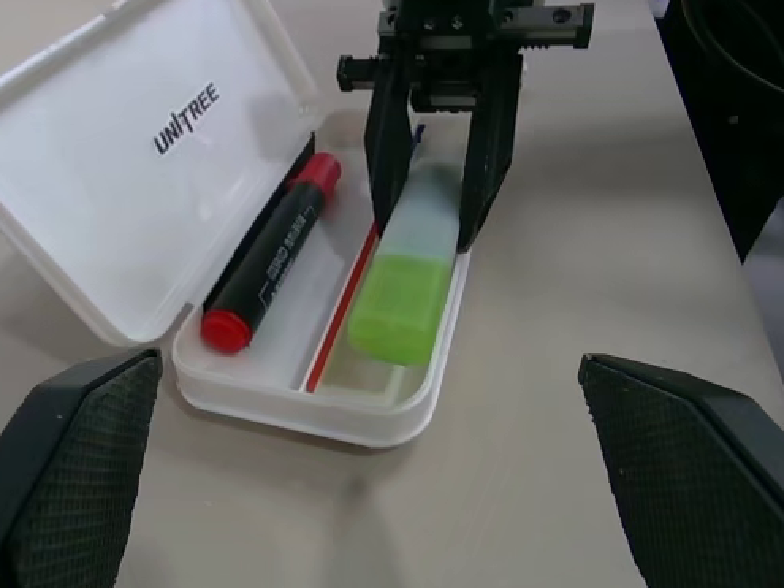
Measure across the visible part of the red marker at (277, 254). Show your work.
True size ≈ 1.4 cm
Endpoints: (255, 242), (291, 262)
Size in the image = √((291 - 255)² + (262 - 242)²) = 41 px
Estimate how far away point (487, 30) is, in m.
0.219
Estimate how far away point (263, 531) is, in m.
0.170
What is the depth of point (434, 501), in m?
0.174
